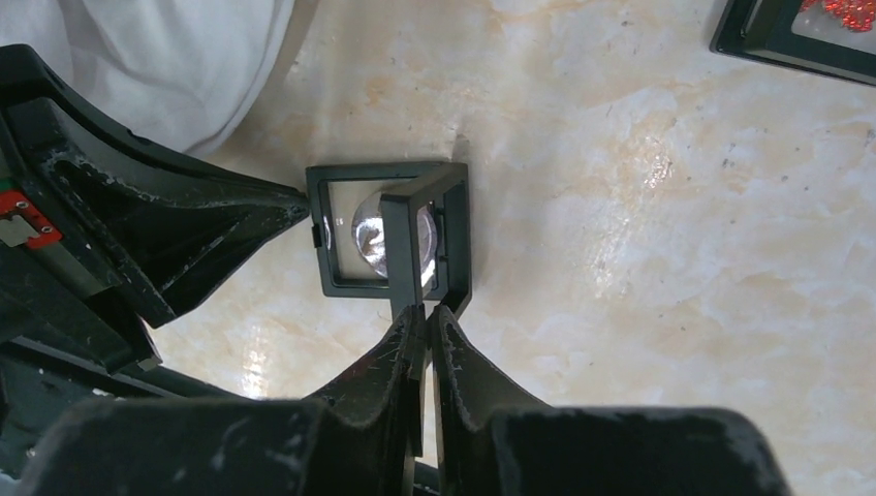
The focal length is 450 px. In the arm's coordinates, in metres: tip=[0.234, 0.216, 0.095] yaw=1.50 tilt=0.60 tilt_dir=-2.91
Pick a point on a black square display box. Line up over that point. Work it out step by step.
Black square display box: at (436, 188)
Spot straight below the gripper: (459, 251)
Error right in the image ≈ -0.005 m
Error up in the image ≈ 0.036 m
Image right, in the arm's axes = (cos(yaw), sin(yaw)) = (cos(1.50), sin(1.50)) = (0.071, 0.997)
Image up, in the arm's axes = (-sin(yaw), cos(yaw)) = (-0.997, 0.071)
Move = error right × image right + error up × image up = -0.005 × (0.071, 0.997) + 0.036 × (-0.997, 0.071) = (-0.036, -0.002) m
Target = tip + move = (0.234, 0.216) + (-0.036, -0.002) = (0.198, 0.214) m
Distance to move = √((-0.036)² + (-0.002)²) = 0.036 m
Lined up before moving (within 0.02 m)? 0.036 ≥ 0.02, so no
